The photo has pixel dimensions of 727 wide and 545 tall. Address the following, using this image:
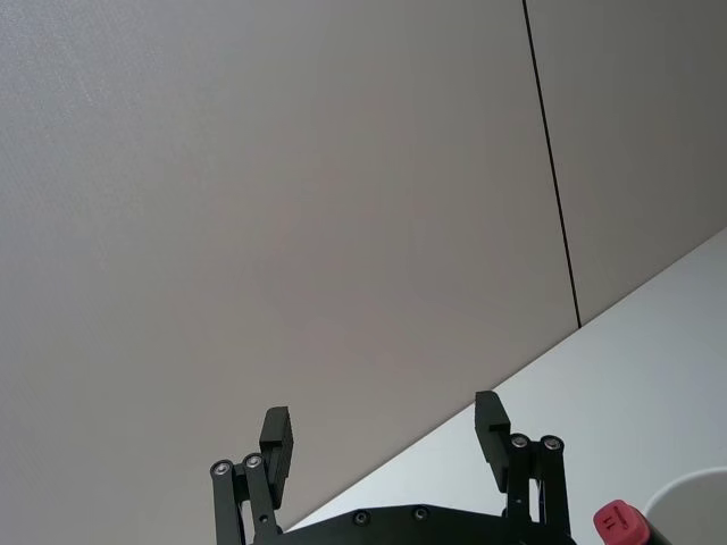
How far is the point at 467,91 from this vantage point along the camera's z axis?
1.256 feet

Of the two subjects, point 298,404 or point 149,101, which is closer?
point 149,101

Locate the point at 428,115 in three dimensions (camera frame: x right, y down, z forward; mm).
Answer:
(52, -124, 368)

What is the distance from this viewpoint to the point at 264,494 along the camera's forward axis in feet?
0.46

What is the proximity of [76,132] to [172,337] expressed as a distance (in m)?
0.14

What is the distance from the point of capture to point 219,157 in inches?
11.58

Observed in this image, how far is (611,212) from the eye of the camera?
499mm

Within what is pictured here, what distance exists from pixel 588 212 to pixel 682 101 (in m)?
0.21

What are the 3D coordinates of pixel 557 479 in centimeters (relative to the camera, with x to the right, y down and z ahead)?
(6.1, 6.8, 14.0)

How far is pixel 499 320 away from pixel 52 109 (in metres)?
0.39

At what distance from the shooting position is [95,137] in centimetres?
25.9

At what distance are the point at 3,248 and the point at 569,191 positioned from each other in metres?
0.47

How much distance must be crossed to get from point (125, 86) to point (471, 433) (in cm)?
36.8

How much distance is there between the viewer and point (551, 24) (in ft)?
1.37

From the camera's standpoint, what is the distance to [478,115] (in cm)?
39.3

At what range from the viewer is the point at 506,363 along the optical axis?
1.473 feet

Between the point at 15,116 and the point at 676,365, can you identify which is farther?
the point at 676,365

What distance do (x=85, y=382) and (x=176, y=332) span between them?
59 millimetres

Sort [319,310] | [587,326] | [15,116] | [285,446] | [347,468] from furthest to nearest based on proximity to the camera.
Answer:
1. [587,326]
2. [347,468]
3. [319,310]
4. [15,116]
5. [285,446]

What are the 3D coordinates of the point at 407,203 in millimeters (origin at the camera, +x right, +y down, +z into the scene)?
(34, -51, 369)

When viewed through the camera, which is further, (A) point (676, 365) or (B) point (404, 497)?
(A) point (676, 365)

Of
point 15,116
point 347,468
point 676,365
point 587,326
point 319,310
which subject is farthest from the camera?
point 587,326

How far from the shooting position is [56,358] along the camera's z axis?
0.26 meters
